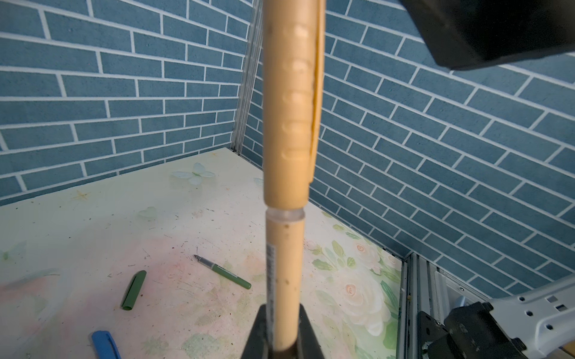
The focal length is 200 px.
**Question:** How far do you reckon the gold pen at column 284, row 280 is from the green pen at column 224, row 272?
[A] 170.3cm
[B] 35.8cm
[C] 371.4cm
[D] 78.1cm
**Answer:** [B] 35.8cm

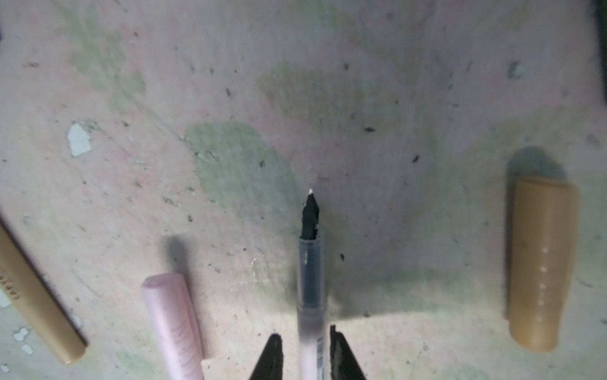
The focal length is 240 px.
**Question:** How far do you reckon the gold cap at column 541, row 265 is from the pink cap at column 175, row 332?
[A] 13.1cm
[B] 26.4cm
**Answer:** [A] 13.1cm

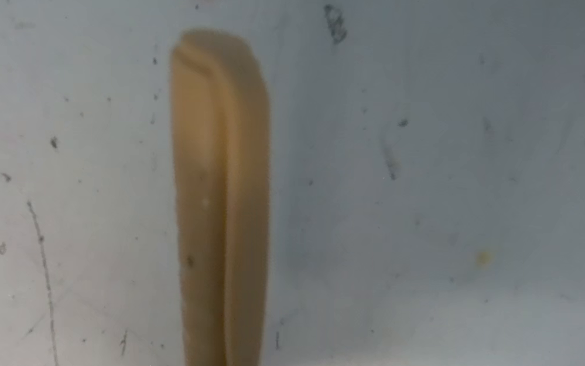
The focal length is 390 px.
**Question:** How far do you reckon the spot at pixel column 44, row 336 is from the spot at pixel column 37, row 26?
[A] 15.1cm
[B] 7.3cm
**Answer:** [B] 7.3cm

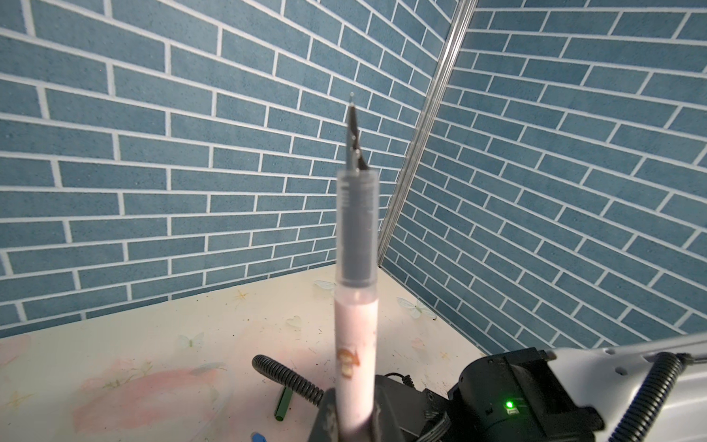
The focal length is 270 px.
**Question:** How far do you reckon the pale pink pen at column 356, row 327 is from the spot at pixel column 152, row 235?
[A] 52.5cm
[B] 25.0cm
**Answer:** [A] 52.5cm

